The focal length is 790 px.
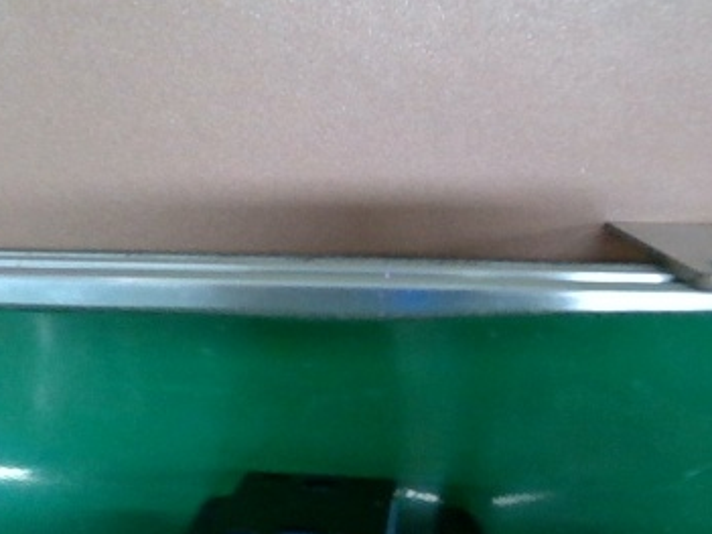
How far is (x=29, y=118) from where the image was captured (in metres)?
0.208

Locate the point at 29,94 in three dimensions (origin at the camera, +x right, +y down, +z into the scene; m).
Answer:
(-0.084, -0.045, 0.206)

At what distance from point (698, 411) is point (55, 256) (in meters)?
0.129

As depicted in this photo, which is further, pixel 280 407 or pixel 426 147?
pixel 426 147

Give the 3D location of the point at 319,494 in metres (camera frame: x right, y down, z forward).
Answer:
(-0.006, 0.040, 0.139)

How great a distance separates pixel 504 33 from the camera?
0.190 meters

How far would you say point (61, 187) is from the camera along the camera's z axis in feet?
0.691

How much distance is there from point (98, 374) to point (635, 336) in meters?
0.097

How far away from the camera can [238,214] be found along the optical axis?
207 mm

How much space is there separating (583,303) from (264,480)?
6.6 cm

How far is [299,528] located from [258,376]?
31 mm

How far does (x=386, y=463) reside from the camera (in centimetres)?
14.7

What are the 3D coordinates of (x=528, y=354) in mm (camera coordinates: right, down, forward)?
(31, 16, 139)

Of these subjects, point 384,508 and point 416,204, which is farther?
point 416,204

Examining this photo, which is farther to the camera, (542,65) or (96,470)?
(542,65)

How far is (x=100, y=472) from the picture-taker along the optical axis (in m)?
0.150

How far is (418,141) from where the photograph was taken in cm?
19.8

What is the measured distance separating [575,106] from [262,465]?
0.373 ft

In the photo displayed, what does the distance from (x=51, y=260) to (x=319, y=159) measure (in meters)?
0.071

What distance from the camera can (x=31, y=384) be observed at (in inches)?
5.81

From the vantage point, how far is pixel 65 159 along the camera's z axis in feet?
0.686
